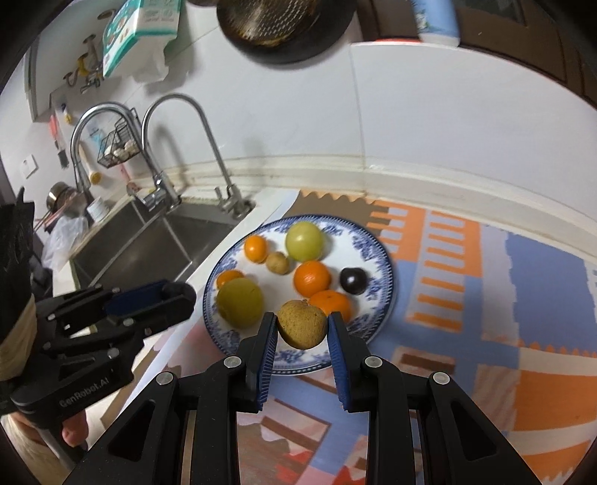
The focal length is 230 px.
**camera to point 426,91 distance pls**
About 208 millimeters.

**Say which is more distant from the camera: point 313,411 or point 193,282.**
Point 193,282 is further away.

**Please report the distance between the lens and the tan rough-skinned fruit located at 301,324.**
Close to 112 millimeters.

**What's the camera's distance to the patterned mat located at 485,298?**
About 186 millimeters.

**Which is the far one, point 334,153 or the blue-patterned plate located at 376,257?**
Point 334,153, by depth.

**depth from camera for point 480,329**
167 millimeters from the camera.

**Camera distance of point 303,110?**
The depth is 314 millimeters.

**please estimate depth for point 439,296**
Approximately 206 millimeters.

